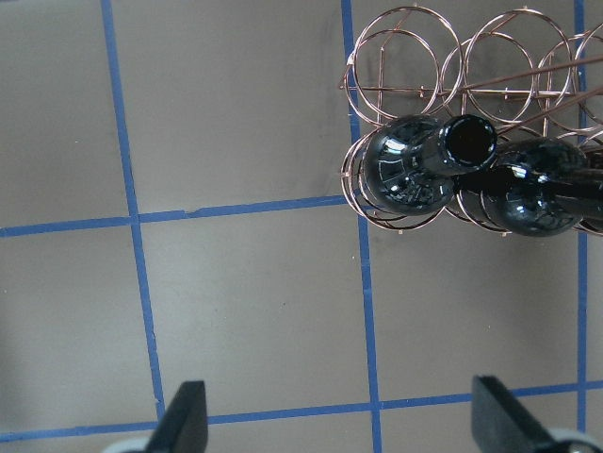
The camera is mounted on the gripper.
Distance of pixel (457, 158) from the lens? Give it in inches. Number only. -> 8.2
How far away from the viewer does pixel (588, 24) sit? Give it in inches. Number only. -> 17.4
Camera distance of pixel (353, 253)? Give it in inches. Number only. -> 18.7
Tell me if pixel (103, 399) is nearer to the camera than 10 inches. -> nope
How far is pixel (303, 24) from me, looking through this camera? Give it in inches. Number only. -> 17.4
